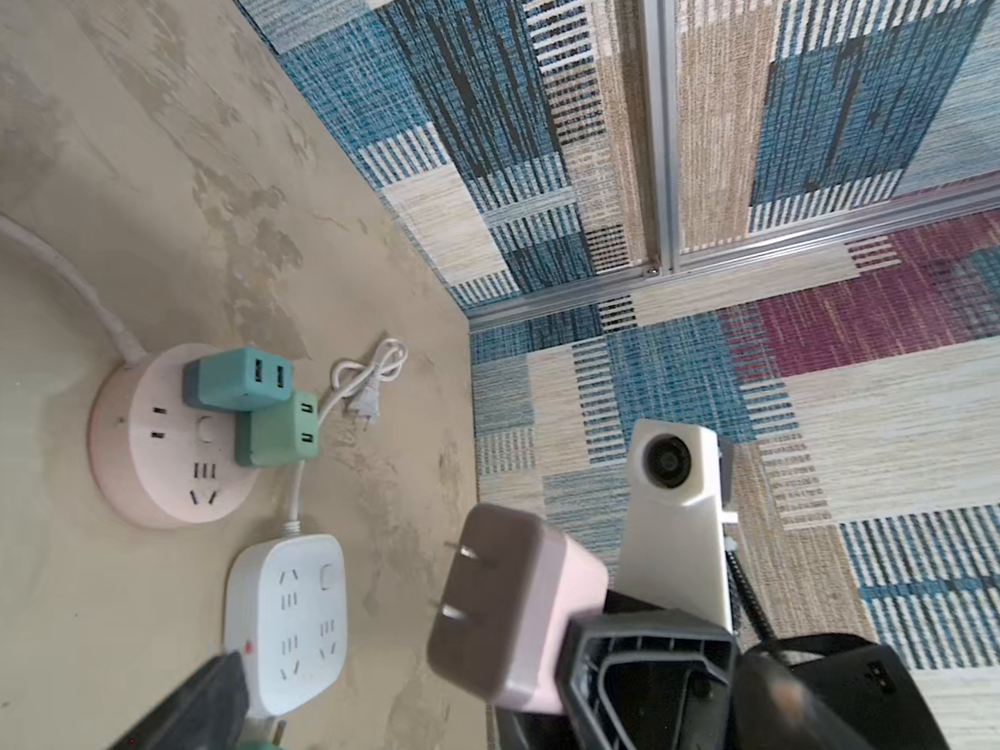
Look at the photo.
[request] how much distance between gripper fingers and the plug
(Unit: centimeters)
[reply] 3.4
